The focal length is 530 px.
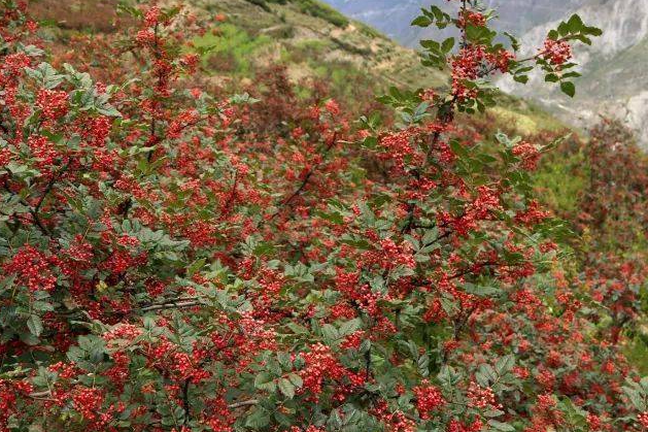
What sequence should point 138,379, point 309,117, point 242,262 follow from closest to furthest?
1. point 138,379
2. point 242,262
3. point 309,117

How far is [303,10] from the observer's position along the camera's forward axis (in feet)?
98.5

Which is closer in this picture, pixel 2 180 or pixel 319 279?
pixel 2 180

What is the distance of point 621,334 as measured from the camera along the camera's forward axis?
277 inches

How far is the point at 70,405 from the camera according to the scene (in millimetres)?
2183

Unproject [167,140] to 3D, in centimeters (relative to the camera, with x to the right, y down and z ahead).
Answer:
(-111, -53, 365)

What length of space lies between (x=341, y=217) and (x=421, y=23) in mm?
1148

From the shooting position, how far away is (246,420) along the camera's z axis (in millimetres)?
2068

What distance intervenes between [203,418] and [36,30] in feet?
13.2

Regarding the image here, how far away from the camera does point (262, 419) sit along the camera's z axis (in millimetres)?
2081

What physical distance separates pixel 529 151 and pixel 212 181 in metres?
2.34

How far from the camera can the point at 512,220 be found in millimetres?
2758

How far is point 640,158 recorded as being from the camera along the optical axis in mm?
11573

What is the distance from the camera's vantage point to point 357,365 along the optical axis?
2.21m

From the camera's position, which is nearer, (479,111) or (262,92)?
(479,111)

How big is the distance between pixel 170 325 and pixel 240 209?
1.70 meters

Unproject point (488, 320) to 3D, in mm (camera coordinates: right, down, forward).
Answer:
(1377, 870, 4524)

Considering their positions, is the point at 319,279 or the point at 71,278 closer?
the point at 71,278

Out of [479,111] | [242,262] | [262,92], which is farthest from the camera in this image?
[262,92]

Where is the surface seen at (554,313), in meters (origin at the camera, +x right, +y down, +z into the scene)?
(2.51, 1.07, 5.93)

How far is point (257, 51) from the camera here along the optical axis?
55.6ft

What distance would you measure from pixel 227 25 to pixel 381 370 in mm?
19003

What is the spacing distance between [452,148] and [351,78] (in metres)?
14.4
